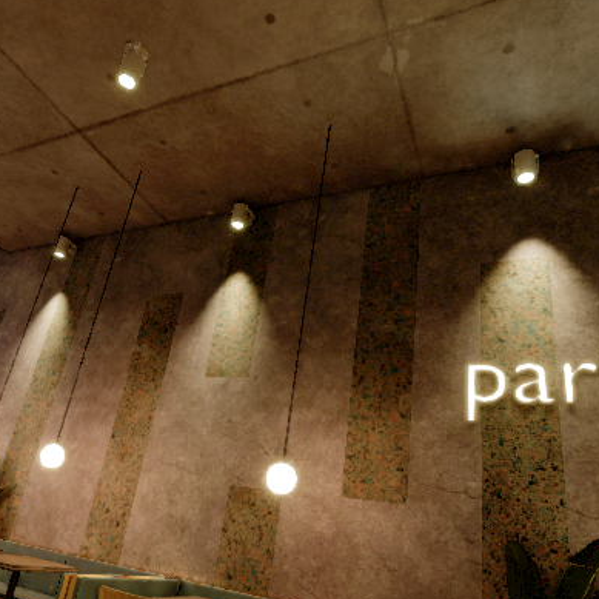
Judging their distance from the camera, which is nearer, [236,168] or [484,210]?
[484,210]

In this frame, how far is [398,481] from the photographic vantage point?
3642 millimetres

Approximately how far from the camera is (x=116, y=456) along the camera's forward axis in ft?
15.4

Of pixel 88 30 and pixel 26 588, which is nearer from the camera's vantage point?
pixel 88 30

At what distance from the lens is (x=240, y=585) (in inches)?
144

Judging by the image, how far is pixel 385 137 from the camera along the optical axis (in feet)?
14.9

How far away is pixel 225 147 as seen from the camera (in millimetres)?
4841

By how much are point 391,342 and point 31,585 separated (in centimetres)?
402

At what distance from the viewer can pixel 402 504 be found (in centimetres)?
355

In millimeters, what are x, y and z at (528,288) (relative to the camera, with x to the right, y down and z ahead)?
(1774, -56, 4032)

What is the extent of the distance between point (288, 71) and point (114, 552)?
4374mm

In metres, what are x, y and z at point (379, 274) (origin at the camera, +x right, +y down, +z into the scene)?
(0.71, -0.20, 4.60)

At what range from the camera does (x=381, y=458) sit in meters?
3.77

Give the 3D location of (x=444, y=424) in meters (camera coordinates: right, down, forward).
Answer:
(1.08, 0.96, 3.74)

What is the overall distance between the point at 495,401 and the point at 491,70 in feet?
7.93

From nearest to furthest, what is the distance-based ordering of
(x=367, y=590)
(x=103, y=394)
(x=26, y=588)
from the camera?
1. (x=367, y=590)
2. (x=26, y=588)
3. (x=103, y=394)

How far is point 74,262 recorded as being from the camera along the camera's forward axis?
6.44 m

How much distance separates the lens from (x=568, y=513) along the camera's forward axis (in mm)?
3186

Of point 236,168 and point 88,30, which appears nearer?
point 88,30

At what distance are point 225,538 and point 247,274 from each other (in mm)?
2585

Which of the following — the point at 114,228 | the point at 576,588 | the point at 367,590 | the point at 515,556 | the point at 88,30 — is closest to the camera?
the point at 576,588

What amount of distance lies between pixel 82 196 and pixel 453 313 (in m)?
4.35

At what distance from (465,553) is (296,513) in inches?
49.5
